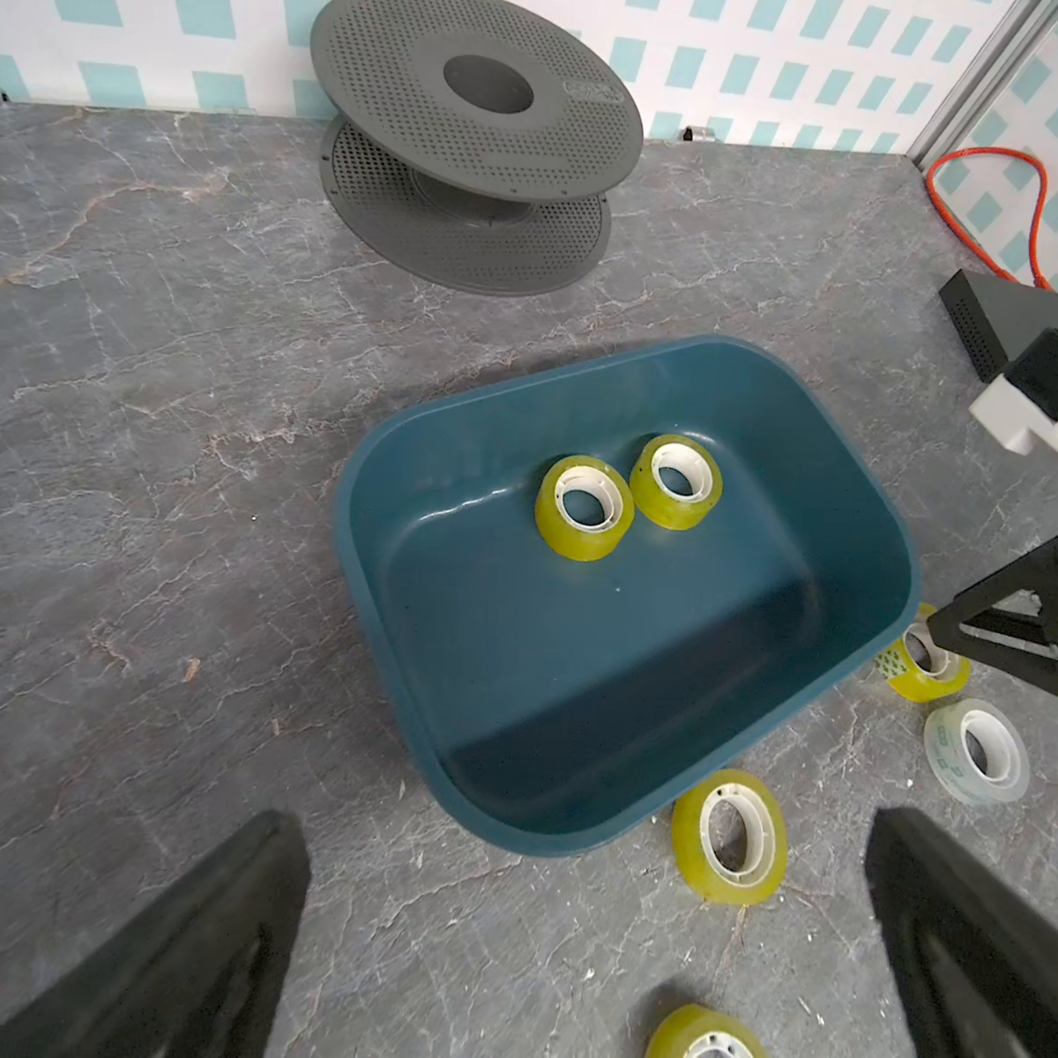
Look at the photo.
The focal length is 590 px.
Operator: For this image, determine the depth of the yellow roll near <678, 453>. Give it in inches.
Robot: I'd say 13.0 in.
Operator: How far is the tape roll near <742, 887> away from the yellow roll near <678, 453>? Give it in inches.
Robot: The distance is about 7.7 in.
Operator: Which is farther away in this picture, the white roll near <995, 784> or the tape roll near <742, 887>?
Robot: Probably the white roll.
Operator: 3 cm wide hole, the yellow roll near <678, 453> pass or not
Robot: No.
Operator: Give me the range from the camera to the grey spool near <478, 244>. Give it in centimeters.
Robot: About 38.4 cm.
